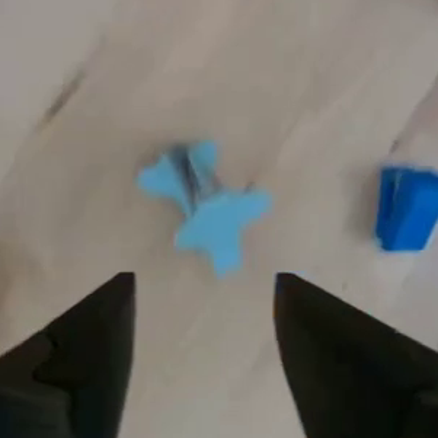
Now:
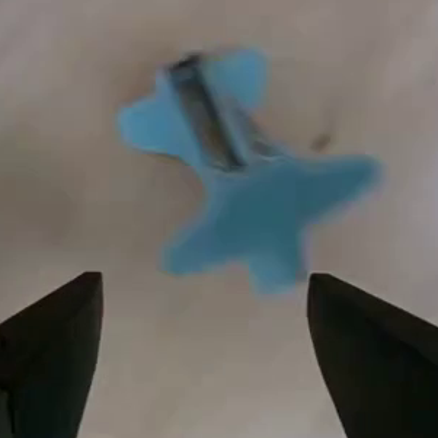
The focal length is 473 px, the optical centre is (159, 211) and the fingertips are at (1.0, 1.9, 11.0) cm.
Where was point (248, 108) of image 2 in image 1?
[209, 169]
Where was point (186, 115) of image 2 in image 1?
[177, 175]
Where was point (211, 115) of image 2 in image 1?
[191, 175]
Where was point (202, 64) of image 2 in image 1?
[188, 150]
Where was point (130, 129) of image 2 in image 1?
[145, 181]
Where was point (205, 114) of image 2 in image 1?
[188, 175]
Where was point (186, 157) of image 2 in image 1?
[177, 197]
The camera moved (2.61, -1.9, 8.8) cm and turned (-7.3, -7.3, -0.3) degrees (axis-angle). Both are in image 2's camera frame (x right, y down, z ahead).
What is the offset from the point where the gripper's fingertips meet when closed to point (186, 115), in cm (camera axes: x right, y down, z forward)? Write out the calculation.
Match in image 1: (177, 175)
Lens distortion: small
Without the rotation = (177, 175) rotated by (7.3, 7.3, 0.3) degrees = (239, 113)
Parallax in x = 239 - 186 = 53 px
Pixels from centre = 239 - 159 = 80 px
Depth = (focal length × move right - pixels from centre × move ahead) / parallax = (473 × 2.61 - 80 × 8.8) / 53 = (1234.53 - 704) / 53 = 530.53 / 53 = 10.0 cm
Right of the camera = (x - centre x) × depth / focal length = (186 - 159) × 10.0 / 473 = 0.6 cm
Down from the camera = (y - centre y) × depth / focal length = (115 - 211) × 10.0 / 473 = -2.0 cm
From the fingertips = (right, down, depth) - fingertips = (0.6, -2.0, 10.0) - (1.0, 1.9, 11.0) = (-0.4, -3.9, -1.0) cm
Between the fingers? no
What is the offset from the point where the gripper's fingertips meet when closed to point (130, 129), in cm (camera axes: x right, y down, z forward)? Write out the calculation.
Match in image 1: (145, 181)
Lens distortion: small
Without the rotation = (145, 181) rotated by (7.3, 7.3, 0.3) degrees = (206, 119)
Parallax in x = 206 - 130 = 76 px
Pixels from centre = 206 - 159 = 47 px
Depth = (focal length × move right - pixels from centre × move ahead) / parallax = (473 × 2.61 - 47 × 8.8) / 76 = (1234.53 - 413.6) / 76 = 820.93 / 76 = 10.8 cm
Right of the camera = (x - centre x) × depth / focal length = (130 - 159) × 10.8 / 473 = -0.7 cm
Down from the camera = (y - centre y) × depth / focal length = (129 - 211) × 10.8 / 473 = -1.9 cm
From the fingertips = (right, down, depth) - fingertips = (-0.7, -1.9, 10.8) - (1.0, 1.9, 11.0) = (-1.7, -3.8, -0.2) cm
Between the fingers? no
